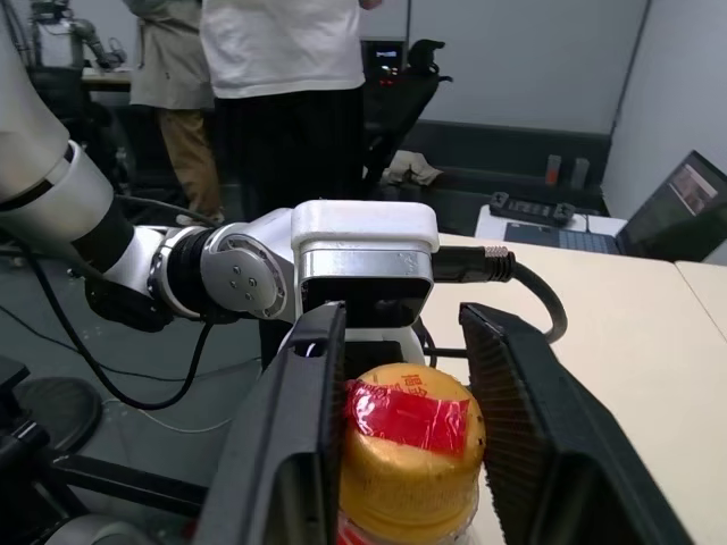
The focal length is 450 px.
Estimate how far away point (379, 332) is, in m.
0.151
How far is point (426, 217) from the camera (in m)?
0.144
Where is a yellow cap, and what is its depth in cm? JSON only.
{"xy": [410, 453], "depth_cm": 7.8}
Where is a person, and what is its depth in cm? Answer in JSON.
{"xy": [284, 67], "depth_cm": 88.0}
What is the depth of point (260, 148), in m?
0.926
